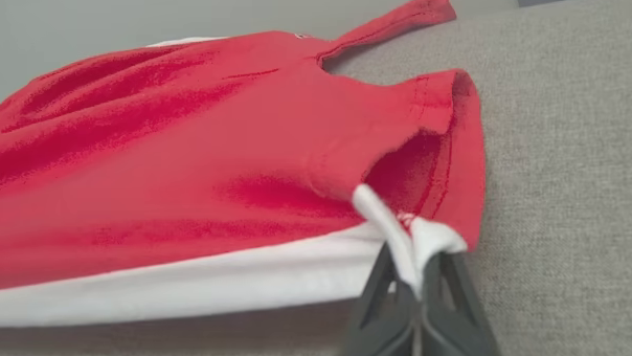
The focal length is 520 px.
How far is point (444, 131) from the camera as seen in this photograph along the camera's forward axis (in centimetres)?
18.1

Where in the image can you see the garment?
(161, 181)

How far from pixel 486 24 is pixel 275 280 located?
18.2 centimetres

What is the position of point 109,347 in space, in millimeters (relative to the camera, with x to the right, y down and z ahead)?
(-74, 61, 199)

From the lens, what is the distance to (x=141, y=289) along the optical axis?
0.561ft

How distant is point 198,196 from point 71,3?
2.029 feet

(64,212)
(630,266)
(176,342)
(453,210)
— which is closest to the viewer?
(630,266)

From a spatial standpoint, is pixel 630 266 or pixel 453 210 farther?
pixel 453 210

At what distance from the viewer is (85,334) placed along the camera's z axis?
0.210 m

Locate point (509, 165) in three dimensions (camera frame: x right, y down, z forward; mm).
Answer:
(67, -5, 173)

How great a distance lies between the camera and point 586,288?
0.128 m

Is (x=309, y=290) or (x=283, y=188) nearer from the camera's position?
(x=309, y=290)

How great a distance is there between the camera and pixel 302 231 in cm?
16.1

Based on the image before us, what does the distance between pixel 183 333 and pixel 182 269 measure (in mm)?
34

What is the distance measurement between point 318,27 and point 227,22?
0.115 m

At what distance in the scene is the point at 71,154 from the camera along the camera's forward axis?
0.278 m

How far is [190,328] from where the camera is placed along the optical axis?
186mm

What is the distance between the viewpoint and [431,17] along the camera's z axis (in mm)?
289
